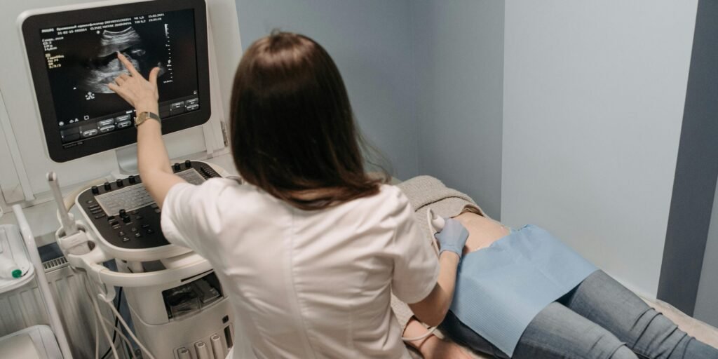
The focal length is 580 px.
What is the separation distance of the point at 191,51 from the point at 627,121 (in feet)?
3.87

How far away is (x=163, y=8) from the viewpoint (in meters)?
1.38

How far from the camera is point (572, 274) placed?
4.76 feet

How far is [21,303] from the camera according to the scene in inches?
65.6

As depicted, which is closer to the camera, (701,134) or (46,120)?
(46,120)

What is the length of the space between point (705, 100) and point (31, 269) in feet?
5.57

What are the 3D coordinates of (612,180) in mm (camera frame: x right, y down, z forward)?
(732, 3, 1678)

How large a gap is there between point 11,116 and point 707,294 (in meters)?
2.15

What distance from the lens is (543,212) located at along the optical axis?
1.93m

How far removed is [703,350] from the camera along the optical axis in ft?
4.22

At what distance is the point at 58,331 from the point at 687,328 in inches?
62.9

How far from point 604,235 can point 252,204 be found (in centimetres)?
123

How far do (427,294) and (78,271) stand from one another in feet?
3.11

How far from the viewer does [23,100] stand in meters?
1.70

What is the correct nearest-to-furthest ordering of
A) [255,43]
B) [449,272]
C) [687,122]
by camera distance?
[255,43] < [449,272] < [687,122]

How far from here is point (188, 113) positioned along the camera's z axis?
1.56 metres

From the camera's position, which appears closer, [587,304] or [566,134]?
[587,304]

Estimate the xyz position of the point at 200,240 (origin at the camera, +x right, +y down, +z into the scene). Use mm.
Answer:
(-271, 104, 993)

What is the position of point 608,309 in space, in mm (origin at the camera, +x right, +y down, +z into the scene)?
(596, 311, 1391)

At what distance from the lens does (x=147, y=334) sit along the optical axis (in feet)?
4.58

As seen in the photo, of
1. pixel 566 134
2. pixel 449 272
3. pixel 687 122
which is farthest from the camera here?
pixel 566 134

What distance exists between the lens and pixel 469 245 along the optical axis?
1.59 meters

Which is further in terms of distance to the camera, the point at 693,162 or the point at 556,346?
the point at 693,162
